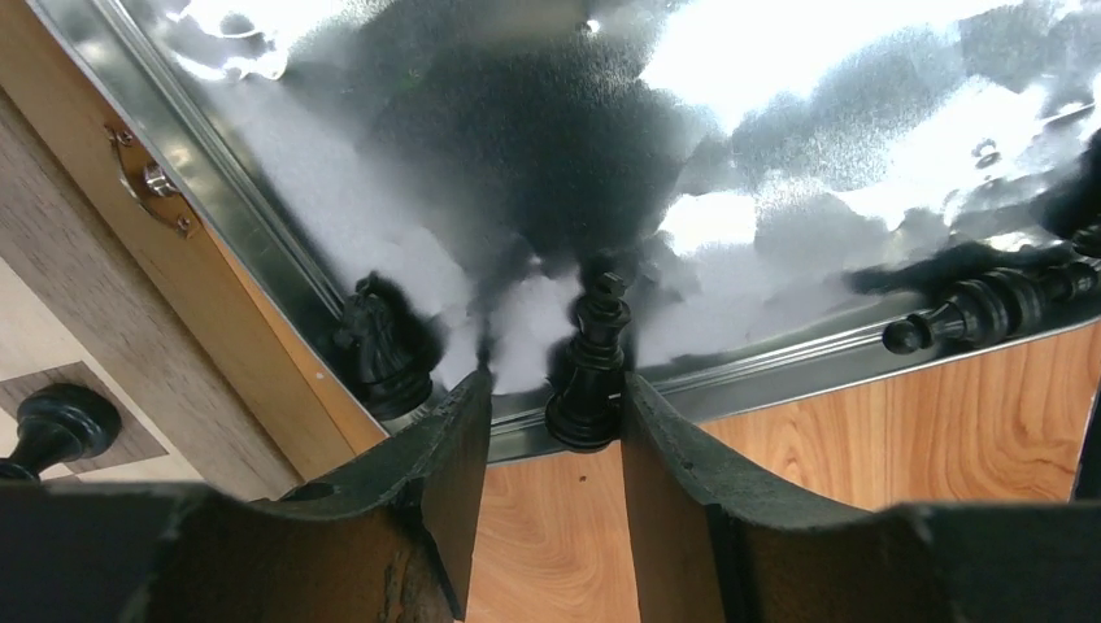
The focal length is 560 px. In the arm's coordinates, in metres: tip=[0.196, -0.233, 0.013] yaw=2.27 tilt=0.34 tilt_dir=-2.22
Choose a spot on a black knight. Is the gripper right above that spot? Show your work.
Black knight: at (382, 343)
Going straight down, the gripper lands at: (555, 382)
Offset right in the picture ≈ -0.042 m
Offset up in the picture ≈ 0.016 m
Picture right, in the arm's axes = (cos(yaw), sin(yaw)) = (cos(2.27), sin(2.27)) = (-0.644, 0.765)
Picture up, in the arm's axes = (-sin(yaw), cos(yaw)) = (-0.765, -0.644)
Move = offset right × picture right + offset up × picture up = -0.042 × (-0.644, 0.765) + 0.016 × (-0.765, -0.644) = (0.015, -0.042) m
New position = tip + move = (0.196, -0.233) + (0.015, -0.042) = (0.211, -0.275) m
Distance to move = √(0.015² + (-0.042)²) = 0.045 m
Lined up (within 0.02 m)? 0.045 ≥ 0.02, so no
